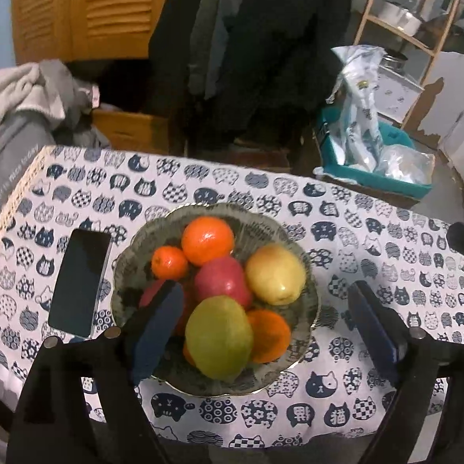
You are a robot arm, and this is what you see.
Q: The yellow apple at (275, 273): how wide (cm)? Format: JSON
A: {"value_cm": 7.3}
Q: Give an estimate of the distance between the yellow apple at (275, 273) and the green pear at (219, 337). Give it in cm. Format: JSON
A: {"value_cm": 9.6}
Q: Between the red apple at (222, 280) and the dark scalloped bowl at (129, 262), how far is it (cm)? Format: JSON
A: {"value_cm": 14.9}
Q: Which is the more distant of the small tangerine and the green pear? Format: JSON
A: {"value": "small tangerine"}
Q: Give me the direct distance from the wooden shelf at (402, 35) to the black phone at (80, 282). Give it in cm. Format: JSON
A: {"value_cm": 100.1}
